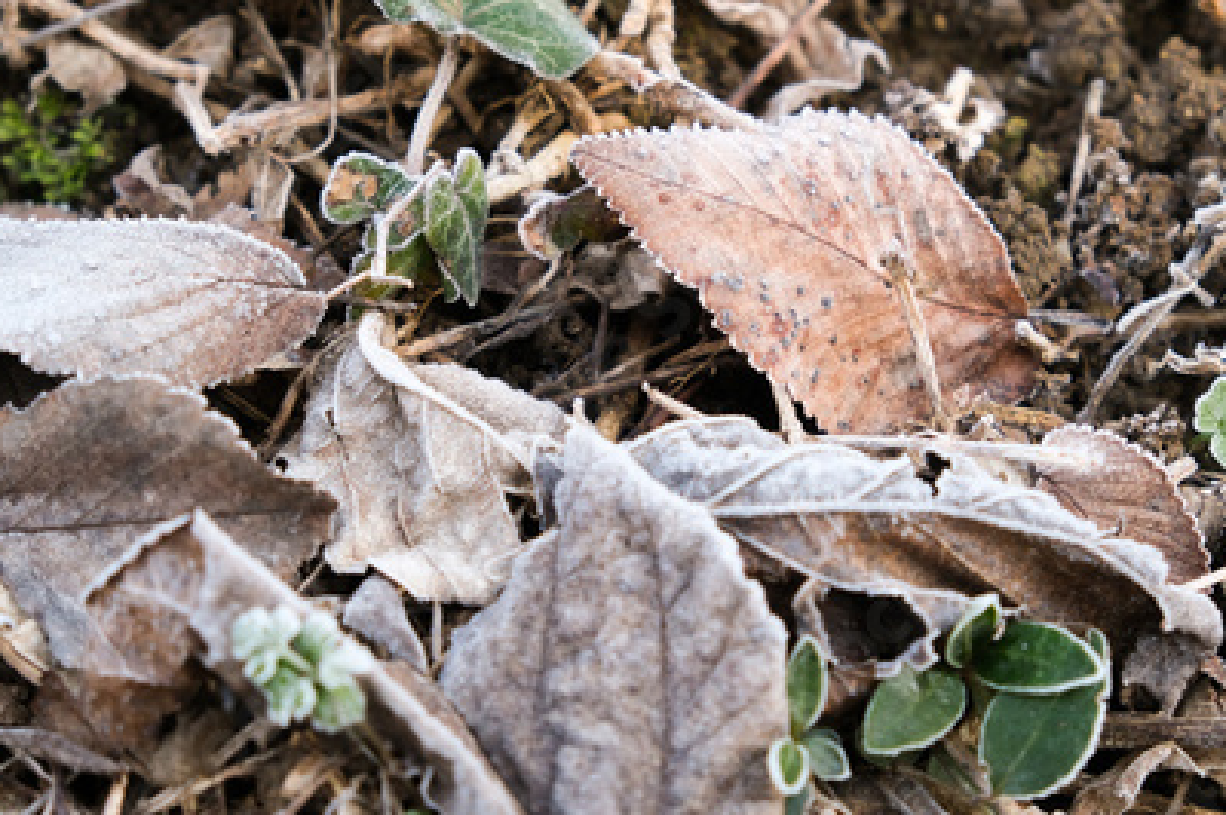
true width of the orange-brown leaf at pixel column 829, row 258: 2.9 centimeters
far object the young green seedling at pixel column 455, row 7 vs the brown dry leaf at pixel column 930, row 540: the young green seedling
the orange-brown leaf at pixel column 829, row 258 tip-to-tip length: 5.2 centimeters
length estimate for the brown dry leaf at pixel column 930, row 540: 5.7 centimeters
